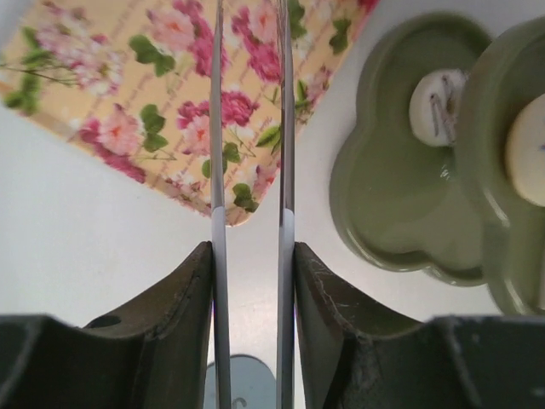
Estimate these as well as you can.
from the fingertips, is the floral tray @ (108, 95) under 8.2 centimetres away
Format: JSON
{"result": false}
